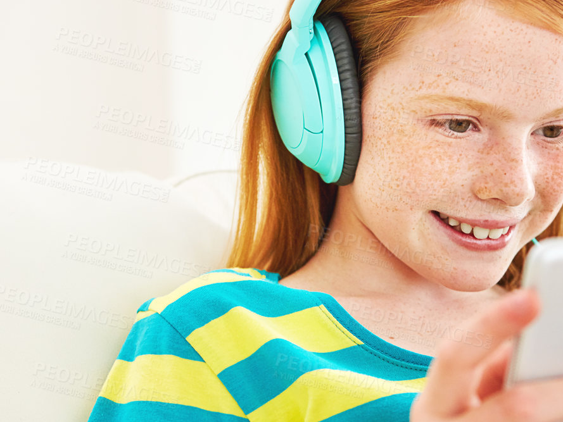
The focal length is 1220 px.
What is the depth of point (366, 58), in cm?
67.1
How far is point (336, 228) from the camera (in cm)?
75.0
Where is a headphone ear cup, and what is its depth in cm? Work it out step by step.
Pixel: (345, 93)
Edge pixels: (334, 12), (354, 177)
Size in pixels = √((354 − 334)² + (177 − 12)²) = 166 px
Actual size ≈ 9.0 cm
Distance from the camera = focal length × actual size ÷ size in pixels = 1220 × 9.0 ÷ 166 = 66.1 cm
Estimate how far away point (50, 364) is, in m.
0.66
